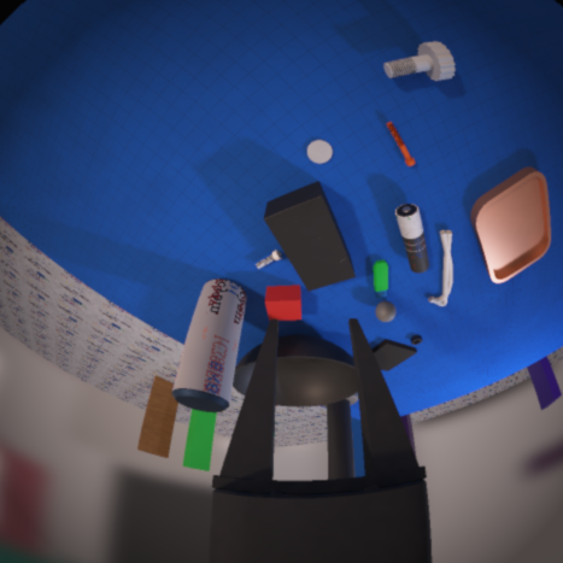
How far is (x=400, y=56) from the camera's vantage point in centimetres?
10.9

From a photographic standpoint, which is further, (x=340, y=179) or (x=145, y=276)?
(x=145, y=276)

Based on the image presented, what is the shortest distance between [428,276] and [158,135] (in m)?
0.302

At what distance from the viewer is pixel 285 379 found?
404mm

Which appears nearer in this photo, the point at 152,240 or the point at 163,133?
the point at 163,133

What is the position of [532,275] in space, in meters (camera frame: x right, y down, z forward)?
(0.357, -0.019, 0.227)

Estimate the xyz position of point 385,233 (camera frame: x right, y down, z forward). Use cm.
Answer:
(9.7, -4.7, 21.8)

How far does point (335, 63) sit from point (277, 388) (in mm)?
436

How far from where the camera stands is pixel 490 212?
180mm

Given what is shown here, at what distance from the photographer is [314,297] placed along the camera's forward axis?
0.934ft

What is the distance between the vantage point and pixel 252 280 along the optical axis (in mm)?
270

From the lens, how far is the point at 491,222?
18.7 centimetres

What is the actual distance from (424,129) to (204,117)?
16.6 cm

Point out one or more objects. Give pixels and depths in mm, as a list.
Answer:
- block (310, 236): 192 mm
- plug (381, 277): 248 mm
- can (211, 349): 205 mm
- battery (412, 236): 194 mm
- coin (320, 151): 169 mm
- bolt (269, 259): 240 mm

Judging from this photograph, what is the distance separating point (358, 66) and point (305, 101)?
1.85 inches

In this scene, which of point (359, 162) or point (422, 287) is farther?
point (422, 287)

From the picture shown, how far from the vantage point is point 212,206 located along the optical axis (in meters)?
0.209

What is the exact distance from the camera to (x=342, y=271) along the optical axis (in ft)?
0.706
